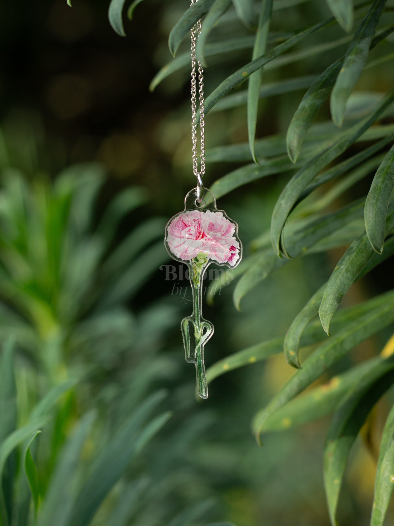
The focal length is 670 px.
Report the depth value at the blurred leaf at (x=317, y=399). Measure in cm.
17.0 centimetres
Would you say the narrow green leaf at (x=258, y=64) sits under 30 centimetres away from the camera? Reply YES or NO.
YES
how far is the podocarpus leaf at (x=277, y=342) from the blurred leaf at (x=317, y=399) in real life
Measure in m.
0.030 metres
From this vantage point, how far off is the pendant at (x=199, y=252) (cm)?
14.3 centimetres
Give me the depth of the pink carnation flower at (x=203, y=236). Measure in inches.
5.6 inches
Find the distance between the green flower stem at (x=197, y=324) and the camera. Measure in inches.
5.8 inches
